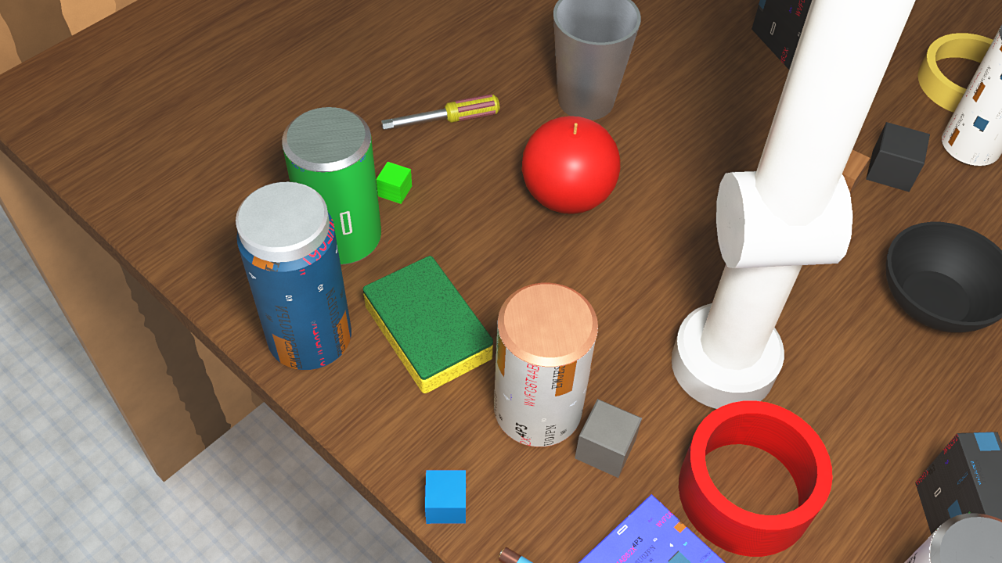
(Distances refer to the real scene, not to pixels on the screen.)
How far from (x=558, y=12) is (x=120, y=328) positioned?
2.435ft

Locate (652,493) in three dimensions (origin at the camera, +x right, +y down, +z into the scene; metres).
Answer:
(0.108, 0.152, 0.722)

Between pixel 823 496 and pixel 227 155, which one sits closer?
pixel 823 496

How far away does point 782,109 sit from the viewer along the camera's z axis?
56.1cm

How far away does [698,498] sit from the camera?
26.85 inches

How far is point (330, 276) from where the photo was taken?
69.9 cm

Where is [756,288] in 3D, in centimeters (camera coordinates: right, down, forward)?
(16.8, 0.5, 66.2)

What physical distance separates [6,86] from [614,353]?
62.0cm

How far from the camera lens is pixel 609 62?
0.87m

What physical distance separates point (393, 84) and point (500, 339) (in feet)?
1.28

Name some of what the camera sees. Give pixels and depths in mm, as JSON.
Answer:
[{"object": "cup", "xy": [589, 62], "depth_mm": 871}, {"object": "cube", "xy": [445, 497], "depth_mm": 687}]

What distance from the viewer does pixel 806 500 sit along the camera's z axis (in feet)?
2.20

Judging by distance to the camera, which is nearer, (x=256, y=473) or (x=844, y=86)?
(x=844, y=86)

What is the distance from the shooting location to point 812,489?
68.6 cm

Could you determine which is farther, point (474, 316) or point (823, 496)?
point (474, 316)

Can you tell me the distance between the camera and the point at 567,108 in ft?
3.07

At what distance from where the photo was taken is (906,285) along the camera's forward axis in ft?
2.73

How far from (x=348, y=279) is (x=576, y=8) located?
0.32 metres
